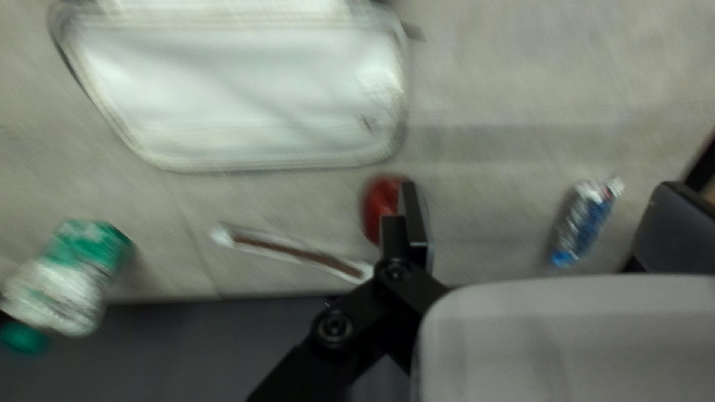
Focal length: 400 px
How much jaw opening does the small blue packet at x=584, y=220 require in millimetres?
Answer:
47
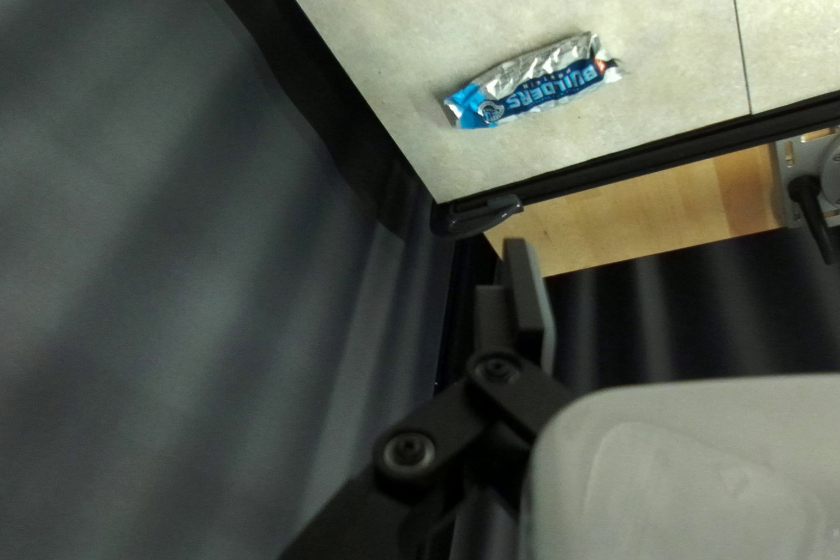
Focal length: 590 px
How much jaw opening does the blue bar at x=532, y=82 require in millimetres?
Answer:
47
